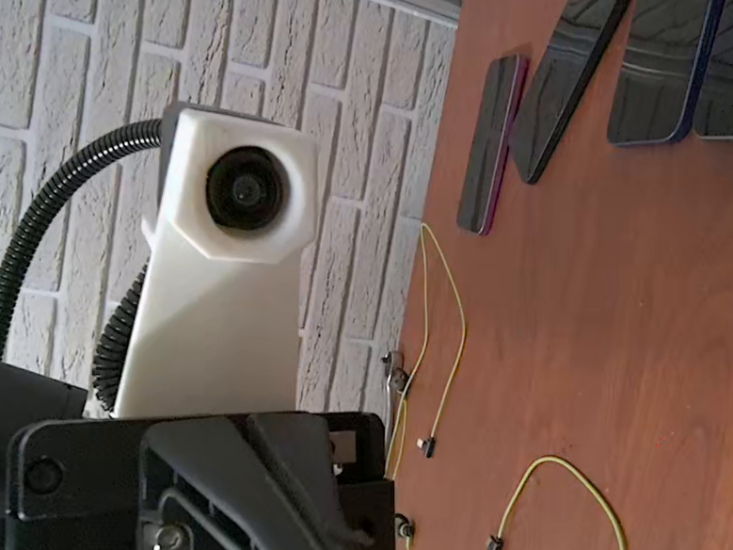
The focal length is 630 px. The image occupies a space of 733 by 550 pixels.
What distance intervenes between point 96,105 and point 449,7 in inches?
16.40

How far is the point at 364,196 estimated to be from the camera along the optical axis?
79.6 cm

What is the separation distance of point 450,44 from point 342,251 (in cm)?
27.2

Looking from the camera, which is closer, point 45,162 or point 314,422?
point 314,422

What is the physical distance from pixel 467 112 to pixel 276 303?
530mm

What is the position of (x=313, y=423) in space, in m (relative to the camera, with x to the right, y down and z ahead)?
(-0.014, 0.039, 0.176)

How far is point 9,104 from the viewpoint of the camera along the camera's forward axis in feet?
2.372

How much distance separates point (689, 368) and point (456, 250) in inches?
13.55

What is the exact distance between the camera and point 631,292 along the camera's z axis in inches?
13.82

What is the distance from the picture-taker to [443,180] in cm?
70.4

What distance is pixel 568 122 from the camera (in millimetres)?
456

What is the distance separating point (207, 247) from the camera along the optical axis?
170mm

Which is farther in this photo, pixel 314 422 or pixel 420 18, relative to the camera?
pixel 420 18

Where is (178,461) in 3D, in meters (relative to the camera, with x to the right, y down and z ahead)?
(-0.043, 0.041, 0.149)

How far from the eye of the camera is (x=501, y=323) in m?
0.505

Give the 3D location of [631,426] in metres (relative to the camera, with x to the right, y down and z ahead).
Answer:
(0.145, 0.077, 0.328)

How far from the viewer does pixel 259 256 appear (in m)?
0.175

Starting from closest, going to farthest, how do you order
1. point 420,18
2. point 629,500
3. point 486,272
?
point 629,500 < point 486,272 < point 420,18

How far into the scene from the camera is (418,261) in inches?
29.31

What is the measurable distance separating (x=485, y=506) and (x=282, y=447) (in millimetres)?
362

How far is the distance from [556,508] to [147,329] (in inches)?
11.72

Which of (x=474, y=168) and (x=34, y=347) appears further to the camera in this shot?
(x=34, y=347)

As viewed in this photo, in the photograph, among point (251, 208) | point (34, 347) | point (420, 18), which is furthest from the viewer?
point (420, 18)
